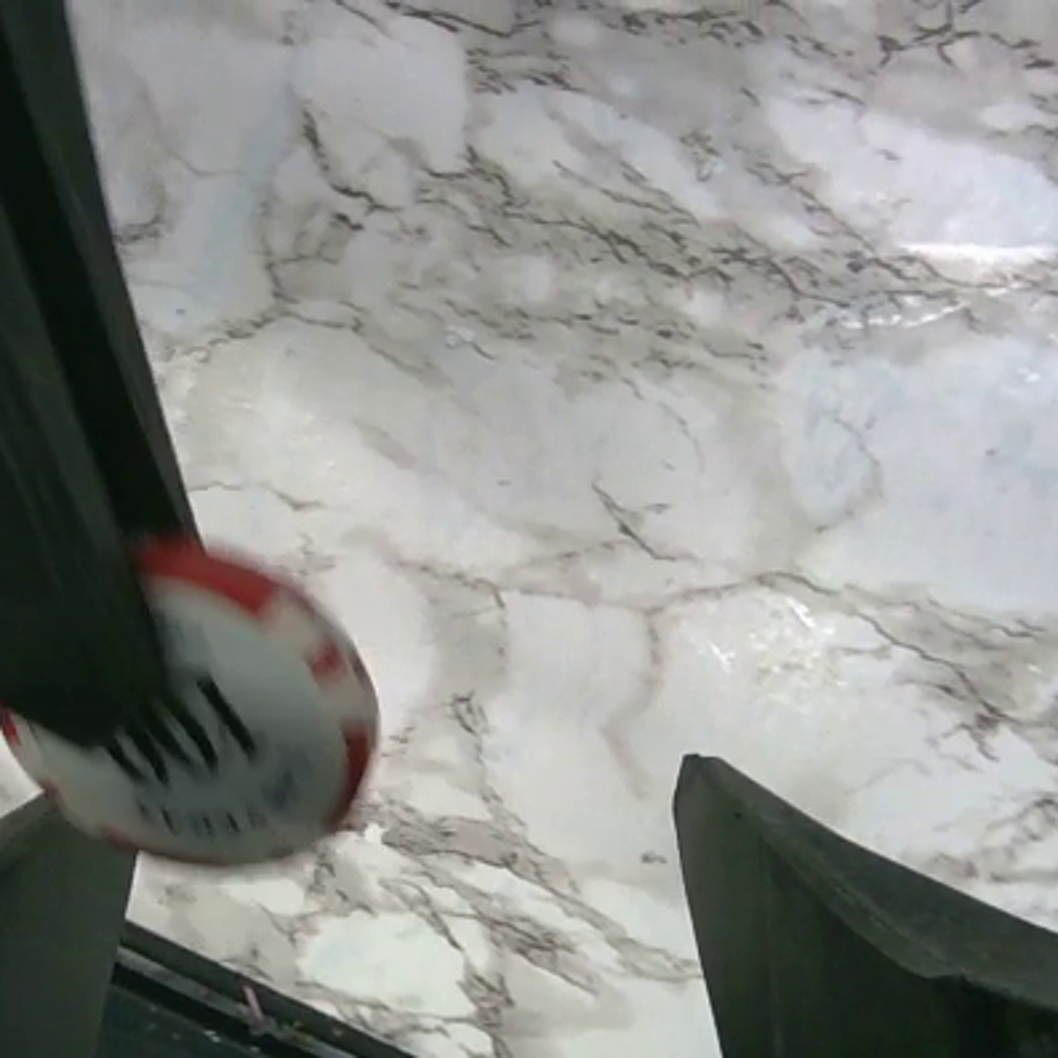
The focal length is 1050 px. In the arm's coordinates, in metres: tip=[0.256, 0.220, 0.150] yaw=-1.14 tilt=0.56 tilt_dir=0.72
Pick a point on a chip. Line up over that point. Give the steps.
Chip: at (209, 720)
Going straight down, the gripper lands at: (516, 549)
Error right in the picture ≈ -0.009 m
Error up in the picture ≈ 0.027 m, ignoring height (the point only appears below the landing spot because of the viewpoint)
Picture right, in the arm's axes = (cos(yaw), sin(yaw)) = (cos(-1.14), sin(-1.14)) = (0.418, -0.909)
Picture up, in the arm's axes = (-sin(yaw), cos(yaw)) = (0.909, 0.418)
Move = error right × picture right + error up × picture up = -0.009 × (0.418, -0.909) + 0.027 × (0.909, 0.418) = (0.021, 0.019) m
New position = tip + move = (0.256, 0.220) + (0.021, 0.019) = (0.277, 0.239) m
Length of the move = √(0.021² + 0.019²) = 0.028 m
Lined up to begin with (within 0.02 m)? 0.028 ≥ 0.02, so no
